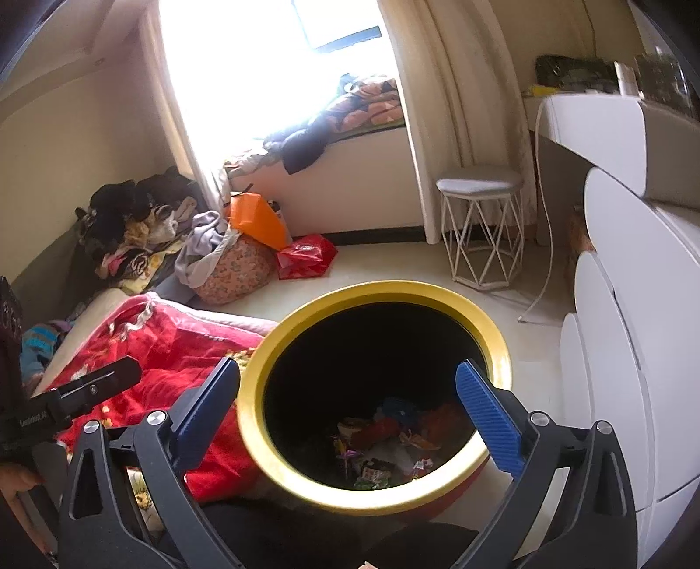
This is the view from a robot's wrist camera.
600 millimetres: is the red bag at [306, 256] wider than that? Nope
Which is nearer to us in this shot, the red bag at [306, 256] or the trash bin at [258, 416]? The trash bin
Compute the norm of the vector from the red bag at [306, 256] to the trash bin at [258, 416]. 1302 millimetres
